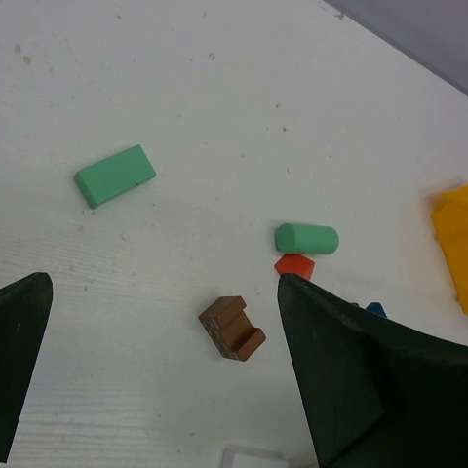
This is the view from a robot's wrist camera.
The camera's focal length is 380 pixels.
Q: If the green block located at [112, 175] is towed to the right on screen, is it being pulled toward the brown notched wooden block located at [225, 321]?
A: Yes.
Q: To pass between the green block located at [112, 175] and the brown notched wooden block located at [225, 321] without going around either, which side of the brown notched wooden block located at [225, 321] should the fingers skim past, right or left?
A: Left.
